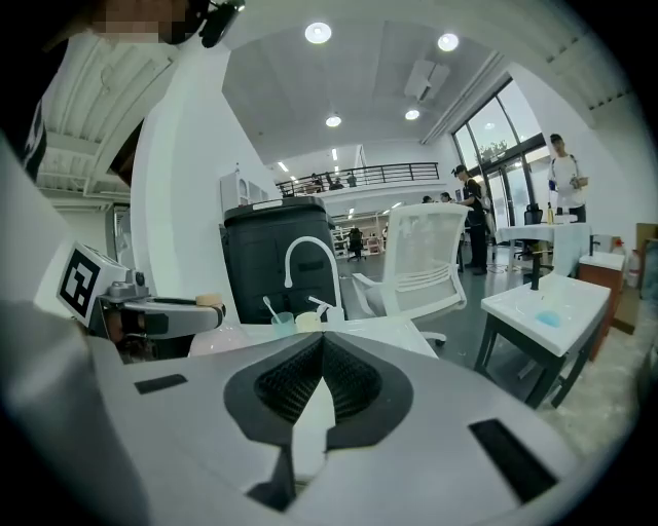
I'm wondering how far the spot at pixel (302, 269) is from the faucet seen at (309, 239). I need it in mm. ~263 mm
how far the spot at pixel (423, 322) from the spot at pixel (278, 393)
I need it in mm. ~751 mm
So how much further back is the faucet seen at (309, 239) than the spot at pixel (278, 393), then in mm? ~415 mm
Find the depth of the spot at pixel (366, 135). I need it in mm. ~4699 mm
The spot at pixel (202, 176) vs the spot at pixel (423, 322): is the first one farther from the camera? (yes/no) no
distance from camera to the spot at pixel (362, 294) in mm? ~900 mm
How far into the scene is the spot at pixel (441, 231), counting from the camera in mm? ~597 mm
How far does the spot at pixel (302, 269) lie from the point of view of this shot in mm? ~710 mm
